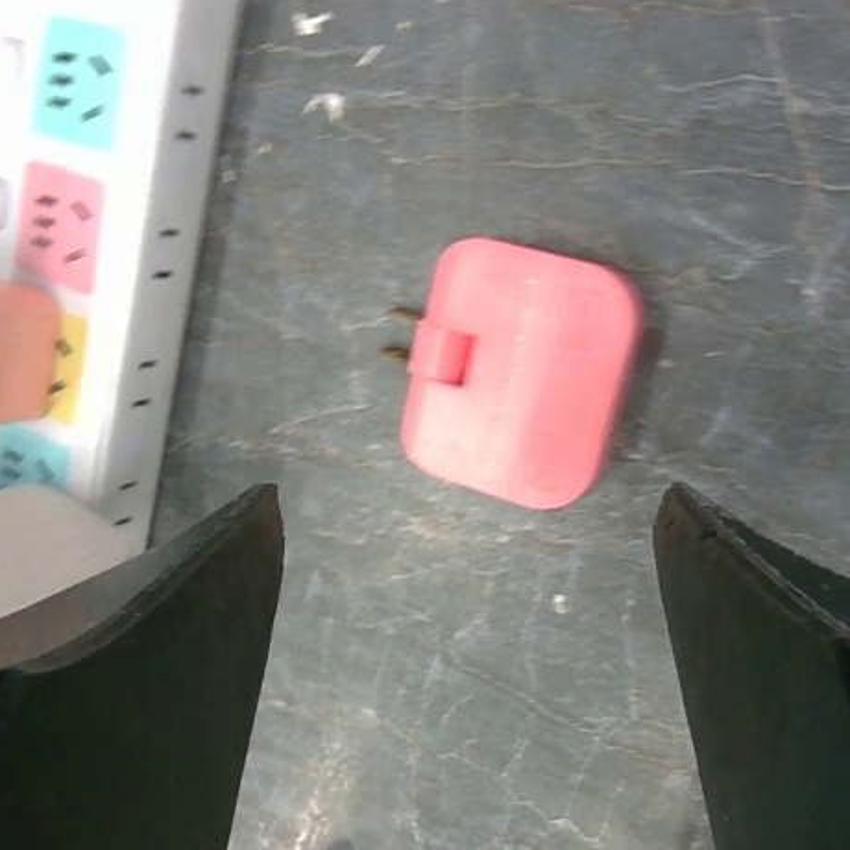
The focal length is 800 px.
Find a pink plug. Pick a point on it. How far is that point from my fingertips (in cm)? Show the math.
Where the fingertips would meet: at (468, 499), depth ≈ 15.0 cm
Pink plug: at (520, 372), depth ≈ 20.6 cm
Forward = object depth - fingertip depth = 20.6 - 15.0 = 5.6 cm
Right of the fingertips ≈ 1.3 cm
Down from the fingertips ≈ -2.6 cm
Distance = √(forward² + right² + down²) = √(5.6² + 1.3² + (-2.6)²) = 6.3 cm
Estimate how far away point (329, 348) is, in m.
0.245
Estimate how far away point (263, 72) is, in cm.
24.1
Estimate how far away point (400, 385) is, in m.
0.238
